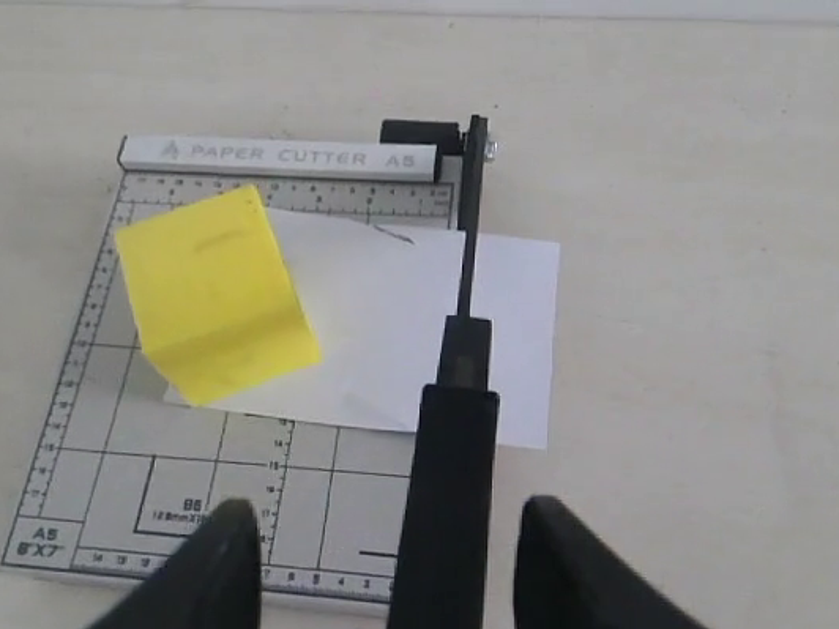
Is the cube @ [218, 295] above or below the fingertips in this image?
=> above
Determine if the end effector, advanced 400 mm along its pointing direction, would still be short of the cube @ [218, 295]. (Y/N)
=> N
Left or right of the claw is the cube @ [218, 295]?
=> left
